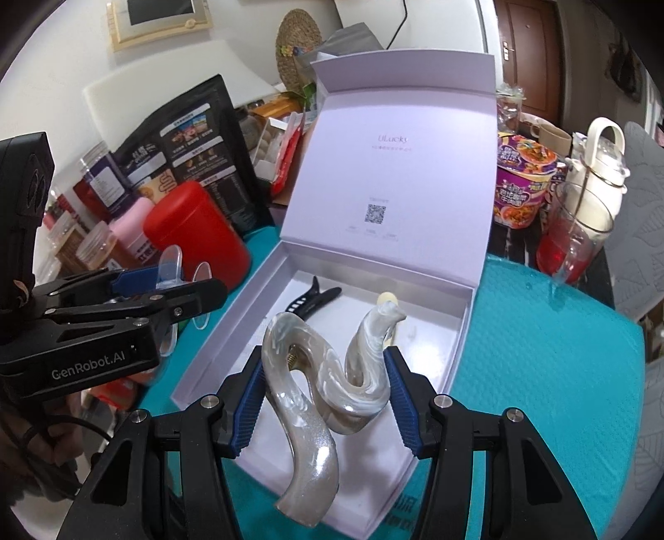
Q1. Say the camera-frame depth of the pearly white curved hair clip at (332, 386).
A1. Approx. 10.0 cm

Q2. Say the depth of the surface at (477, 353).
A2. Approx. 21.0 cm

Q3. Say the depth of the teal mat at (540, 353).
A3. Approx. 18.3 cm

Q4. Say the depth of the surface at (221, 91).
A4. Approx. 24.5 cm

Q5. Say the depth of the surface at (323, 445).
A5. Approx. 8.6 cm

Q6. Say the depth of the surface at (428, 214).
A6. Approx. 21.5 cm

